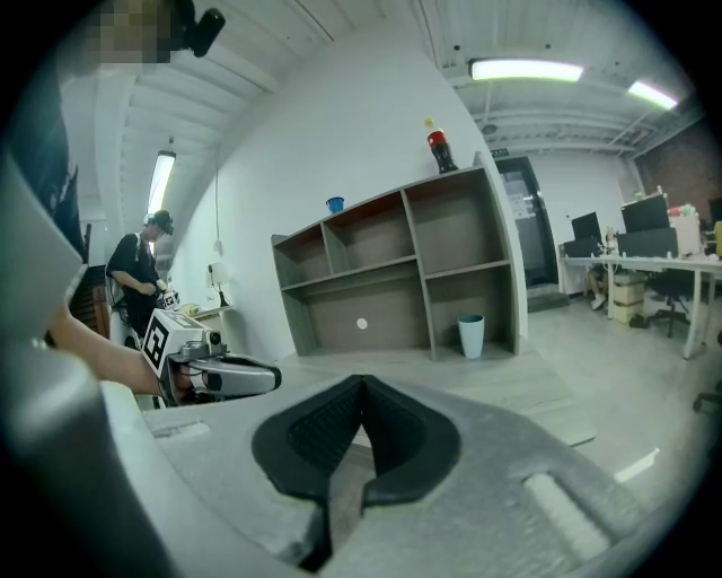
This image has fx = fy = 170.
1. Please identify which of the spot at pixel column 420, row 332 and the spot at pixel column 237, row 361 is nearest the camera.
The spot at pixel column 237, row 361
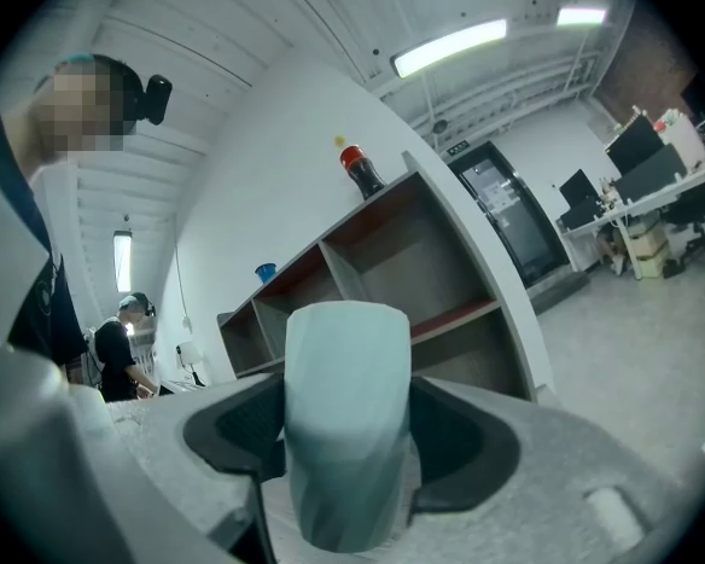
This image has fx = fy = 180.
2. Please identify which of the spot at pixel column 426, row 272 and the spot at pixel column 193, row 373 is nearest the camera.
The spot at pixel column 426, row 272
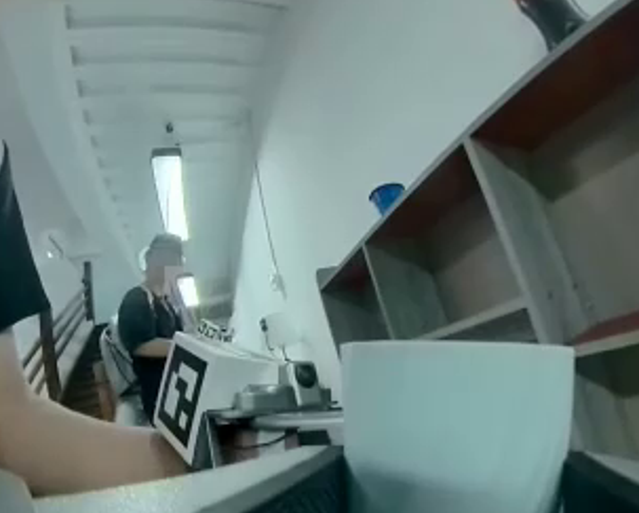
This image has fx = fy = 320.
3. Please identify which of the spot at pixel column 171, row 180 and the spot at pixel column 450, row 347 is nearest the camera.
The spot at pixel column 450, row 347
